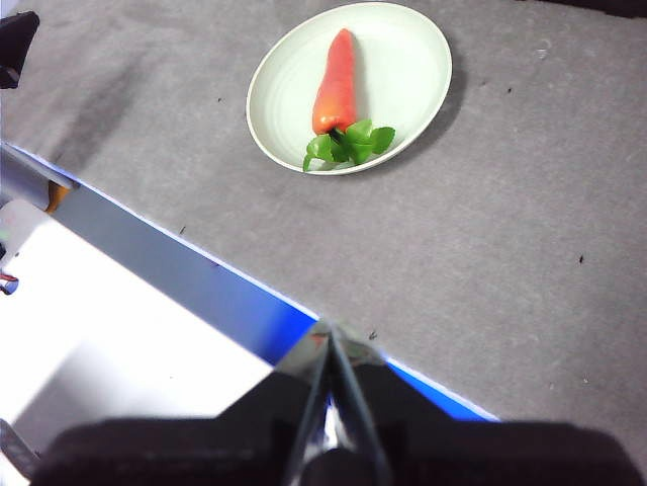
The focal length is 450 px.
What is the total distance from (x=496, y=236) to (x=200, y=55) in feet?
1.322

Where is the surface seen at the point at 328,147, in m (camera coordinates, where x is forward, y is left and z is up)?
(0.392, 0.003, 0.081)

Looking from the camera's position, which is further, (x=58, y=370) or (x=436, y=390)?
(x=58, y=370)

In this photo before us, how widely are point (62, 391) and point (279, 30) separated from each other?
43.0 cm

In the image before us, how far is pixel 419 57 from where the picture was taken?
0.435m

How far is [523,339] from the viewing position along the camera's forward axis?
32.2cm

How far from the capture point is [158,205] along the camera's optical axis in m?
0.468

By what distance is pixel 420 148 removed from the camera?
16.05 inches

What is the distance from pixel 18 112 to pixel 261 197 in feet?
1.319

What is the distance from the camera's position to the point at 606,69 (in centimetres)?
38.4

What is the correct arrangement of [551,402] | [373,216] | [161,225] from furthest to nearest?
[161,225], [373,216], [551,402]

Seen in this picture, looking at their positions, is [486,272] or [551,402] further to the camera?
[486,272]

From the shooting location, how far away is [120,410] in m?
0.384

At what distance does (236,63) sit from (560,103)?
13.43 inches

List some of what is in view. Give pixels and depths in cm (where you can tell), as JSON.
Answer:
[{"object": "green plate", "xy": [405, 71], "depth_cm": 44.0}, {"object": "carrot", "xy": [338, 87], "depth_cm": 41.7}, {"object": "blue strip", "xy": [202, 282]}]

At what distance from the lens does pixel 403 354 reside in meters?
0.342

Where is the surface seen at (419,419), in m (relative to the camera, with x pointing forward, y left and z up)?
(0.078, -0.015, -0.030)

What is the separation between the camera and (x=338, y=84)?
1.374ft
